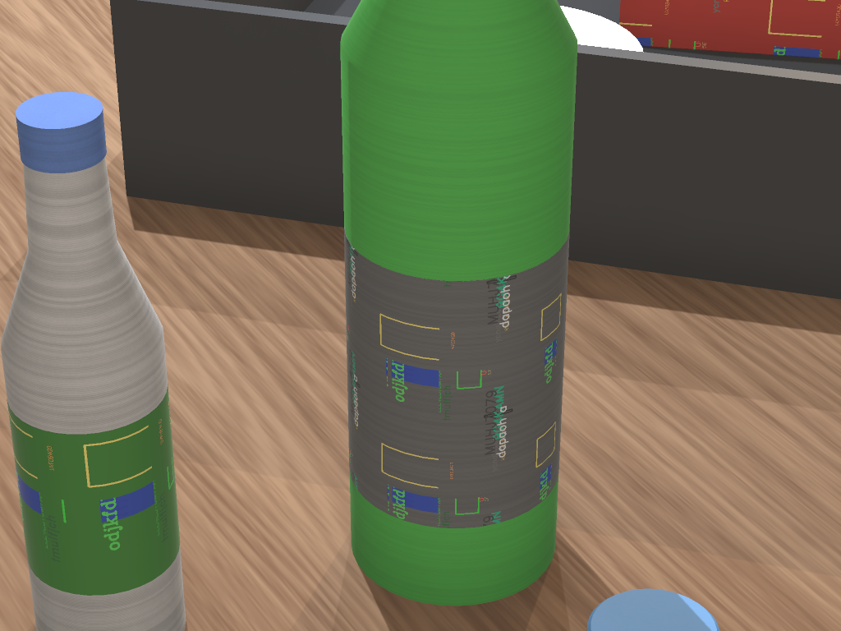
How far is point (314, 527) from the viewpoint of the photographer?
87.7cm

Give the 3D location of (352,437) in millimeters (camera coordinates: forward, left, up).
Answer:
(825, 28, -50)

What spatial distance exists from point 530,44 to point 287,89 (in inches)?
14.70

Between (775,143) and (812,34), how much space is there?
301 mm

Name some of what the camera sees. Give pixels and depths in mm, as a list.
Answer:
- bottle [88, 393]: 727 mm

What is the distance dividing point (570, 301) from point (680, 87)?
0.123 meters

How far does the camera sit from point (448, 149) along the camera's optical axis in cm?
72.3

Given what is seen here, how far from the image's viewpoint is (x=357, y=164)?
75.0cm

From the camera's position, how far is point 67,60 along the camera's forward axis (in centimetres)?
129.8

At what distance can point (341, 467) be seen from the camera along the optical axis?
91.5 cm

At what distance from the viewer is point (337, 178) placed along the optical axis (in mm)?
1093

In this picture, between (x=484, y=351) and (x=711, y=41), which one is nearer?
(x=484, y=351)

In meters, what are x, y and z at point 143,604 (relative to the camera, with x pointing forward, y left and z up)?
(0.785, 0.108, -0.112)

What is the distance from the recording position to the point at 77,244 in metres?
0.712

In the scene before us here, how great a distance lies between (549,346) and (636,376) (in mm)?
199

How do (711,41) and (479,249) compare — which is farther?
(711,41)

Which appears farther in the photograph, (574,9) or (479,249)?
(574,9)

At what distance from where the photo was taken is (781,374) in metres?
0.982
